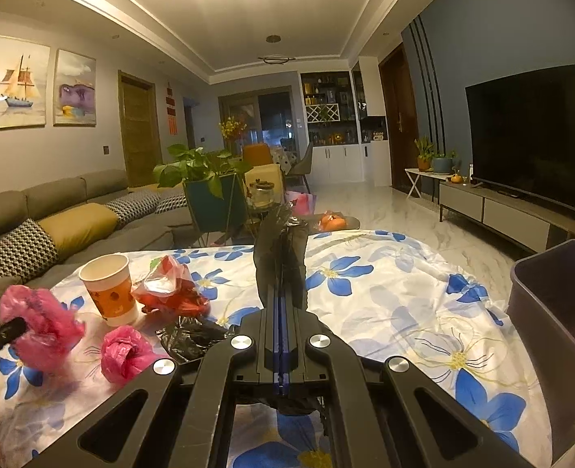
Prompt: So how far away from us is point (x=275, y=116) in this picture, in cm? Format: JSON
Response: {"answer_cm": 471.5}

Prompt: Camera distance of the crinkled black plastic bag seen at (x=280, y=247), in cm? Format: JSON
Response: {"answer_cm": 12.4}

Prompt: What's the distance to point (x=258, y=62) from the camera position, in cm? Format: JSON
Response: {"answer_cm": 401.4}

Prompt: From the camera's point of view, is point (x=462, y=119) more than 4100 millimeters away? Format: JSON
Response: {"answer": false}

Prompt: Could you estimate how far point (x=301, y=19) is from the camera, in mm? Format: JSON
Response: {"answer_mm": 2521}

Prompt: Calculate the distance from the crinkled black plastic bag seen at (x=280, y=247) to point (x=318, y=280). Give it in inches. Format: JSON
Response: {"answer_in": 7.9}

